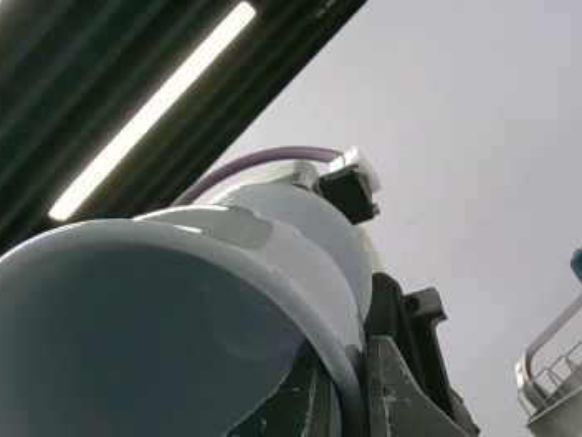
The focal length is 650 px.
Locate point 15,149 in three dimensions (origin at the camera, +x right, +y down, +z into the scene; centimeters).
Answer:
(-96.6, -23.8, 243.7)

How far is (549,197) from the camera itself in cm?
82.9

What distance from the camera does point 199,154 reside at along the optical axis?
10.216 feet

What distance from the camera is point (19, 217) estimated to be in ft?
8.877

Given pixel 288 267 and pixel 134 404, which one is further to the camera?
pixel 134 404

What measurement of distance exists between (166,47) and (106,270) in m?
2.471

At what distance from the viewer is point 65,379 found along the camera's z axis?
0.156m

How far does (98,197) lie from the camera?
2.908 m

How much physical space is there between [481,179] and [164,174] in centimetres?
235.6

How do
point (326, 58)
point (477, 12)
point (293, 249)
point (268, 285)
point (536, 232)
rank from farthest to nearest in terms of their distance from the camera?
1. point (326, 58)
2. point (477, 12)
3. point (536, 232)
4. point (293, 249)
5. point (268, 285)

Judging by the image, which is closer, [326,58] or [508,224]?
[508,224]

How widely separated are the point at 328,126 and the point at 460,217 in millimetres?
240

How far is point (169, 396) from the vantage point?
171mm

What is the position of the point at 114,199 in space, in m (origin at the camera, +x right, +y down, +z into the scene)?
(-0.768, -0.079, 2.985)

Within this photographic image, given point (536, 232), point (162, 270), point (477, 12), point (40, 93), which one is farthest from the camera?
point (40, 93)

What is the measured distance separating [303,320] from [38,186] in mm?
2698

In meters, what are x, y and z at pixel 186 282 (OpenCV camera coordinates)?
(-0.027, 0.017, 0.173)

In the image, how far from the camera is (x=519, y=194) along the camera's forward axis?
84.5 cm

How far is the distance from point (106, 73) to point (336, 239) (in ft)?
8.133

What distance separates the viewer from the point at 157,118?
2771 mm

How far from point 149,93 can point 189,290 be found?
2.579m

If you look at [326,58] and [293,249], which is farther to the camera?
[326,58]

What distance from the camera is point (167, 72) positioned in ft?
8.636
